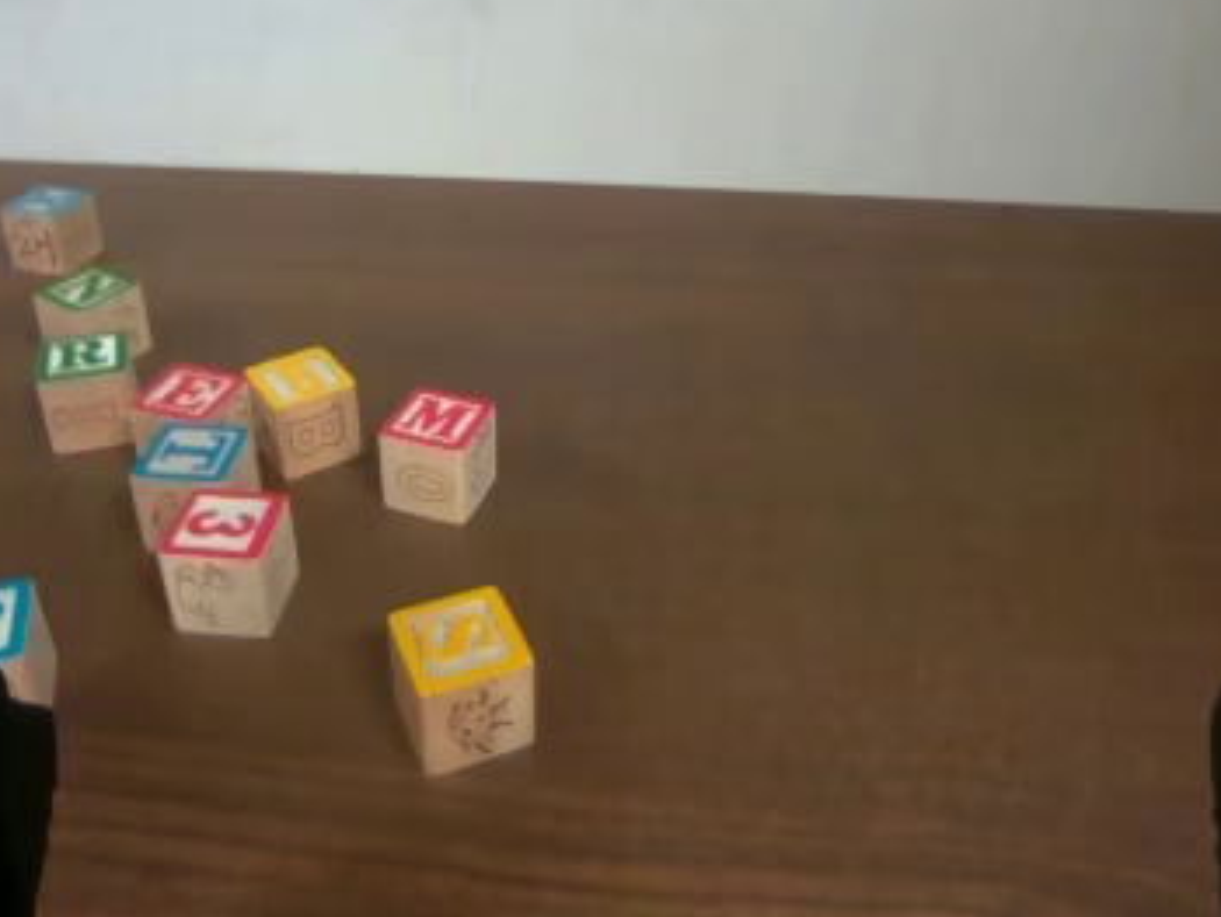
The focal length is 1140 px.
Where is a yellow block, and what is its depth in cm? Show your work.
Location: (462, 646)
Edge pixels: (407, 657), (513, 622)
Apparent size = √((513 − 407)² + (657 − 622)²) = 112 px
Real size ≈ 2.9 cm
Distance = focal length × real size / apparent size = 1140 × 2.9 / 112 = 29.5 cm
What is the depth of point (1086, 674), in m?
0.327
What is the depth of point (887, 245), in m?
0.574
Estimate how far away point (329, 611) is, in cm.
34.3
